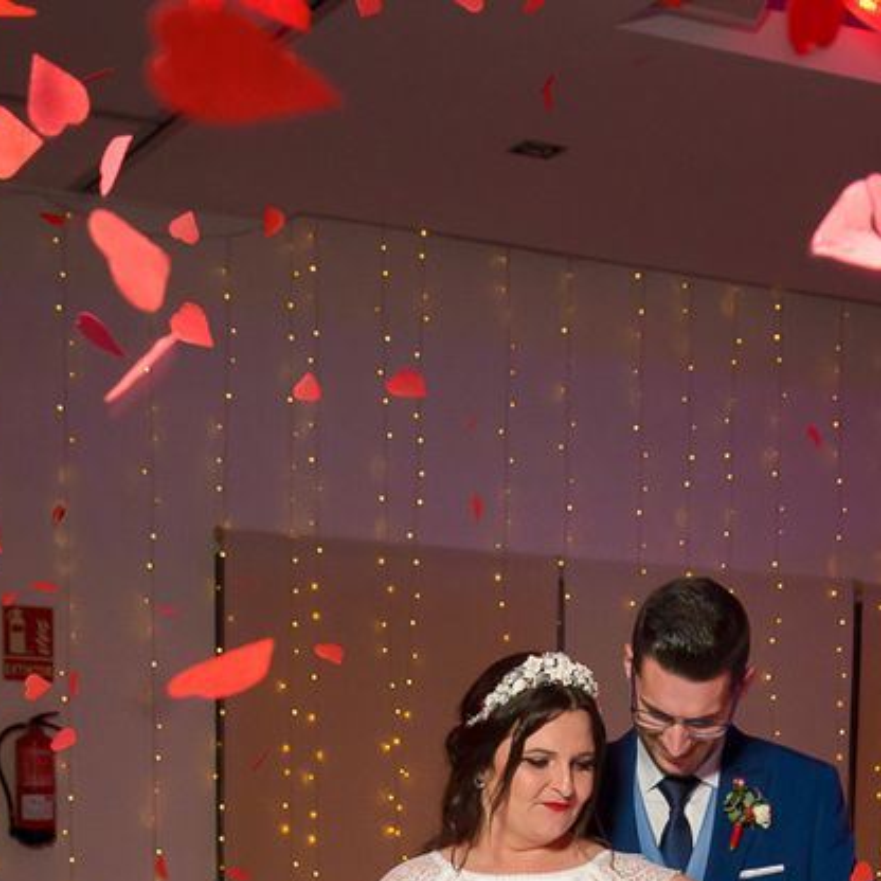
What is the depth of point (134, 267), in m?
3.602
